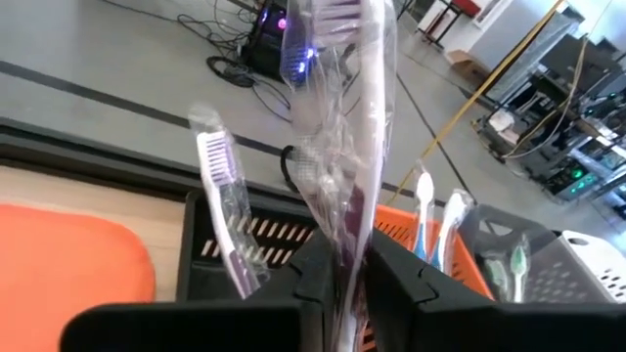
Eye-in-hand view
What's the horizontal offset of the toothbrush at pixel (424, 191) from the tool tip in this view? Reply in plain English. The arm's lateral step to align the jaws with the toothbrush at pixel (424, 191) is 84 millimetres right.
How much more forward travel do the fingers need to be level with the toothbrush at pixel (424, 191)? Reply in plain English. Looking down the gripper's axis, the fingertips are behind the toothbrush at pixel (424, 191) by 159 millimetres.
